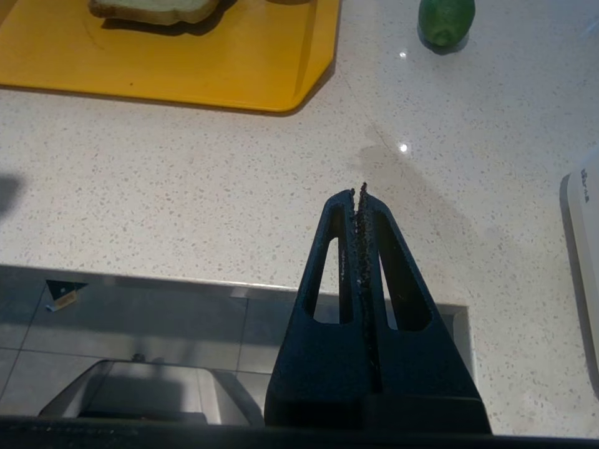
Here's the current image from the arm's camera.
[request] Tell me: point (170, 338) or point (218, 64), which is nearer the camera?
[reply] point (218, 64)
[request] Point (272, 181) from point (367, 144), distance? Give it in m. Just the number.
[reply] 0.106
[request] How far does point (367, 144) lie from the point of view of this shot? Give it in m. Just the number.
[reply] 0.410
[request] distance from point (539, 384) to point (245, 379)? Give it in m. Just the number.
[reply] 0.893
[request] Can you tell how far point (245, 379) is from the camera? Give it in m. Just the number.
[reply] 1.087
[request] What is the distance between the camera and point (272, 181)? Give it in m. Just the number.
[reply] 0.391
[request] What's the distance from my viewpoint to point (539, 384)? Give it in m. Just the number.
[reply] 0.314
